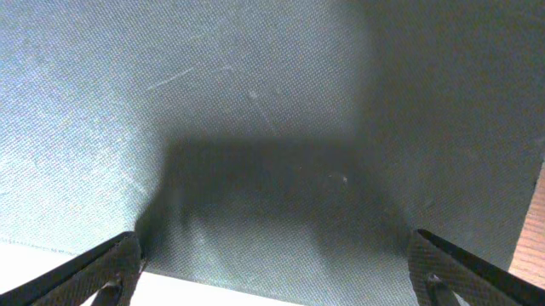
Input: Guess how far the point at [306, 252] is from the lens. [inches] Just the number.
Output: 4.1
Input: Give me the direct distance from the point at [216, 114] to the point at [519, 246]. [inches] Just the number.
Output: 4.8
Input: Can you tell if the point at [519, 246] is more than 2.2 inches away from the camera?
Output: Yes.
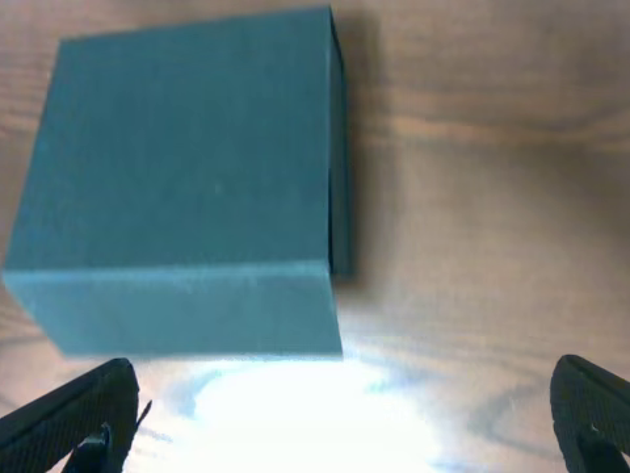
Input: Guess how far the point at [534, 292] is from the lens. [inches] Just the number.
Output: 12.3
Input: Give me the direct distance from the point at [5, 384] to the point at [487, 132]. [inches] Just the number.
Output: 18.4
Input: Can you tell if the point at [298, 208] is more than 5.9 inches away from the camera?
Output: Yes.
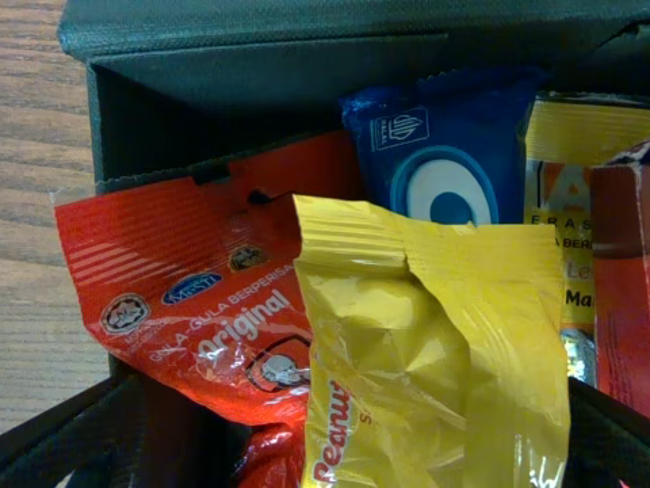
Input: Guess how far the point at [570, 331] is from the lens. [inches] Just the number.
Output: 4.8
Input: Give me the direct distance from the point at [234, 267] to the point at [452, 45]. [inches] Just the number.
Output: 2.9
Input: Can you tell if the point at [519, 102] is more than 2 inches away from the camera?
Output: Yes.
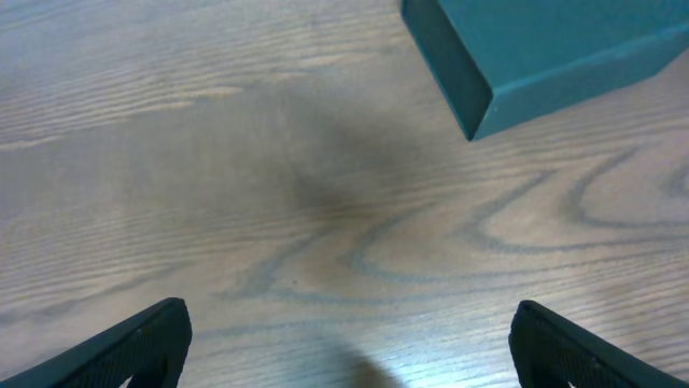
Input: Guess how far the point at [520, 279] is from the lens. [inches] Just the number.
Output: 12.0
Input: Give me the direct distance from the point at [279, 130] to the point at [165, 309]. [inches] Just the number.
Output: 12.1
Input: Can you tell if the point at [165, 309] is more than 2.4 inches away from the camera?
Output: Yes.
